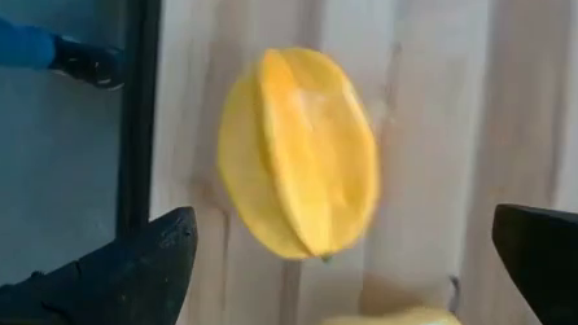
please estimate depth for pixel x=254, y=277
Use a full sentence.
From the viewpoint of this photo, pixel x=254, y=277 is 0.253 m away.
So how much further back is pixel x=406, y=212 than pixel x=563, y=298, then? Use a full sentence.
From the viewpoint, pixel x=406, y=212 is farther than pixel x=563, y=298 by approximately 0.153 m.
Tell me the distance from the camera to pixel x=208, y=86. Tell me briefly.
The image puts pixel x=208, y=86 at a depth of 0.247 m.
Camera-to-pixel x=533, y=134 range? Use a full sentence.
From the viewpoint of this photo, pixel x=533, y=134 is 0.218 m away.
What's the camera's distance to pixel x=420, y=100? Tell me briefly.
Pixel x=420, y=100 lies at roughly 0.226 m from the camera.
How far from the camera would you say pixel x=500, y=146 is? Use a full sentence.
The distance between the camera and pixel x=500, y=146 comes out to 0.221 m.
